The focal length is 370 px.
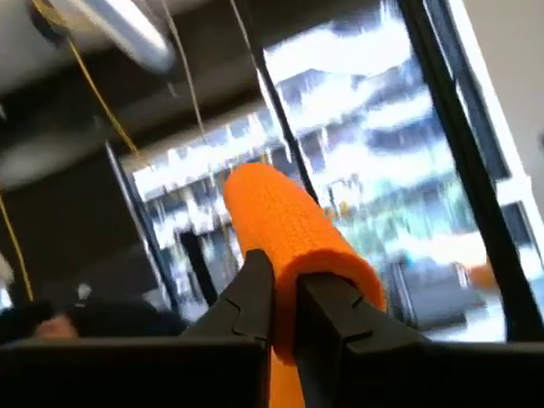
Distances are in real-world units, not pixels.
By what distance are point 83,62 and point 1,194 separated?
1446 millimetres

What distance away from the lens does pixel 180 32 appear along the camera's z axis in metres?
3.272

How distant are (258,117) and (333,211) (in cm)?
109.9

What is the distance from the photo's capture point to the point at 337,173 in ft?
11.017

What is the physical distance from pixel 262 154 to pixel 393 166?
1.176 m

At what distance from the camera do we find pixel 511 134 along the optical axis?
298.3 cm

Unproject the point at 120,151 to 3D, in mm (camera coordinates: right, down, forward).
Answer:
(-1400, -487, 3293)

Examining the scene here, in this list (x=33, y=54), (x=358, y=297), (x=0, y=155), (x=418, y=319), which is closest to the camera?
(x=358, y=297)

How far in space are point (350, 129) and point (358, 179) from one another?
0.455 metres

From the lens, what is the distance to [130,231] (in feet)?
10.729

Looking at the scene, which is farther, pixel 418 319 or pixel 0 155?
pixel 0 155

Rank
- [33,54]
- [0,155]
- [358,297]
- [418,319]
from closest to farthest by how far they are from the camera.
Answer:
[358,297] → [418,319] → [33,54] → [0,155]

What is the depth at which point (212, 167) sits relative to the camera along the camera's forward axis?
3387 mm

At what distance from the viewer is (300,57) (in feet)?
11.060

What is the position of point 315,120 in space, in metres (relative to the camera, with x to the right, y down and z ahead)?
(0.389, -0.755, 3.376)

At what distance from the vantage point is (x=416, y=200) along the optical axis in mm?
3303

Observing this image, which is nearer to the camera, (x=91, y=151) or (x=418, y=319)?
(x=418, y=319)

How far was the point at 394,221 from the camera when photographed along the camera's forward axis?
10.856ft

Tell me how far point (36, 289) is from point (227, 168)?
2.113 meters

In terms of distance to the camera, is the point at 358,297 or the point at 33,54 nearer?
the point at 358,297

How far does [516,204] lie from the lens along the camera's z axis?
309.7cm

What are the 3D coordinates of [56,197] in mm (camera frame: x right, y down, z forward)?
(-2011, -59, 3260)

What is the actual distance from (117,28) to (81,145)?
1265mm
